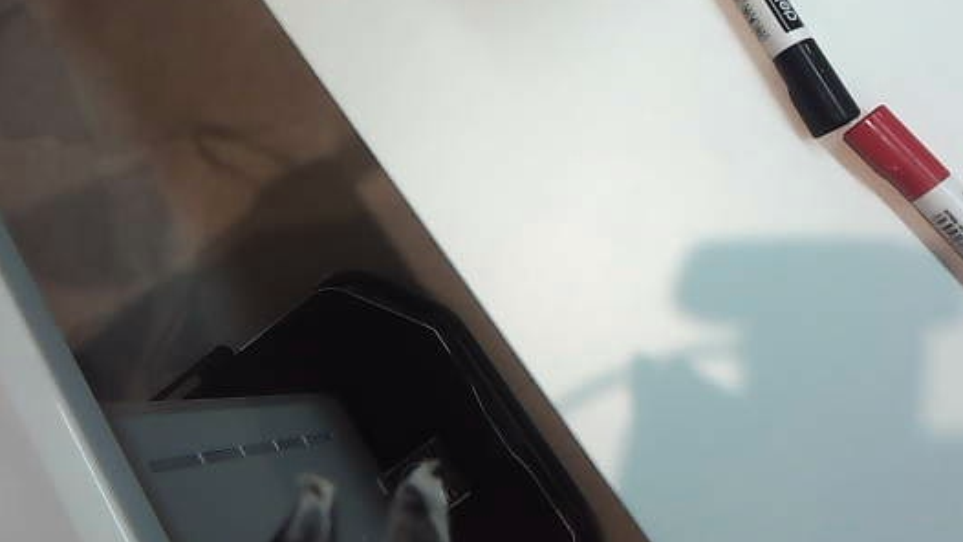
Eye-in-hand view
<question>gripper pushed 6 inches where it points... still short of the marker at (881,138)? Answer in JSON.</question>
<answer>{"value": true}</answer>
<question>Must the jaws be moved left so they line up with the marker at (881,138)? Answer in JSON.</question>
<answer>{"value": false}</answer>
